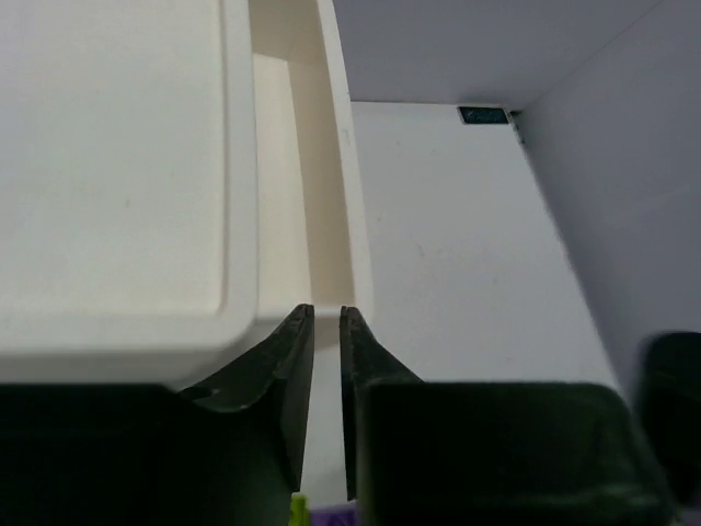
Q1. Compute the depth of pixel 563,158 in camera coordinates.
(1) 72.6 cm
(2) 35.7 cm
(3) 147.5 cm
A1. 1

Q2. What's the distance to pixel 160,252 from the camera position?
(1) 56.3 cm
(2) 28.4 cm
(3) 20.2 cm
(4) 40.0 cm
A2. 3

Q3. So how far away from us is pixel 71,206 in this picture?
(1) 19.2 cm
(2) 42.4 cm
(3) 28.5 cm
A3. 1

